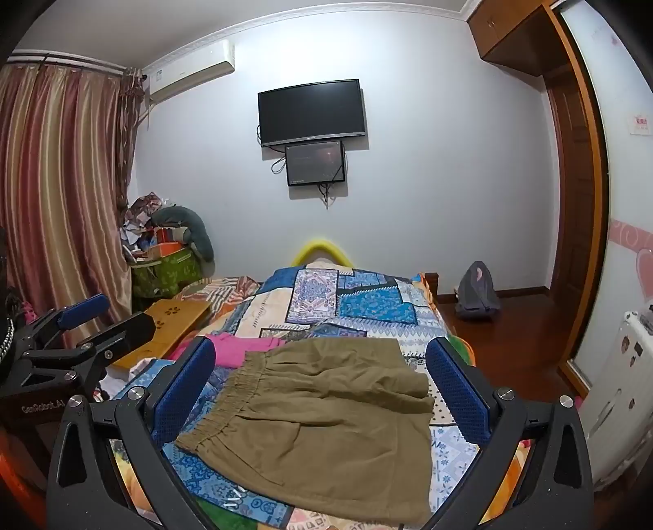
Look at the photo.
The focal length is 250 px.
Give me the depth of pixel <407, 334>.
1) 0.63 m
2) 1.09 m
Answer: 1)
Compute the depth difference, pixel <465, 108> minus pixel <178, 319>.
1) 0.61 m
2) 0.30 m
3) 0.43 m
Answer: 3)
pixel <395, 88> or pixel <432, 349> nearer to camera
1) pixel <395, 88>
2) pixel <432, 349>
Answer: 2)
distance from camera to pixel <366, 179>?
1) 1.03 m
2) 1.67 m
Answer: 2)
